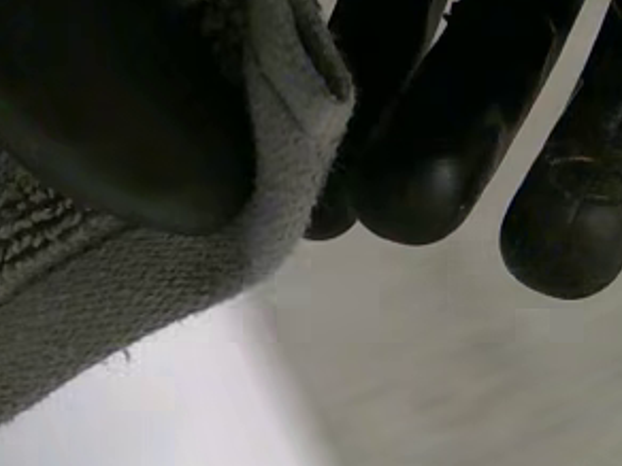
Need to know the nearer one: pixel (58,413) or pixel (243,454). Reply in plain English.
That would be pixel (58,413).

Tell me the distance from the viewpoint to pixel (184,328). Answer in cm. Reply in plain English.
Depth: 58.7 centimeters.

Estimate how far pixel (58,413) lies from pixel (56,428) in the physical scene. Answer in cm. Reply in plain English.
Straight line: 0.9 centimeters.

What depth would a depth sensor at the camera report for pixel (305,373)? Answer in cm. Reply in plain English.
Looks like 62.4 centimeters.

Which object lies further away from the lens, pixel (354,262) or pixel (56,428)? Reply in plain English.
The more distant is pixel (354,262).

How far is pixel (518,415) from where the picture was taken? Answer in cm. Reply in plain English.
That's 57.2 centimeters.

